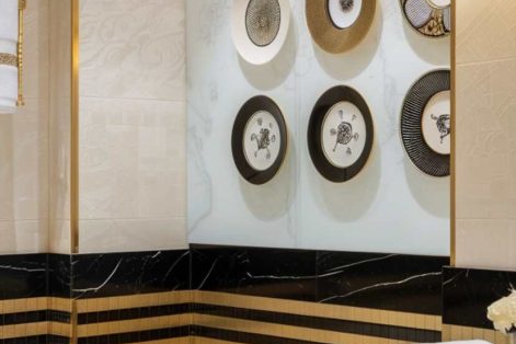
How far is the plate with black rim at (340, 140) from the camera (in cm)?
280.7
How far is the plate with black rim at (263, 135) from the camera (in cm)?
306.4
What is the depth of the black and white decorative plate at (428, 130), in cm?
254.5
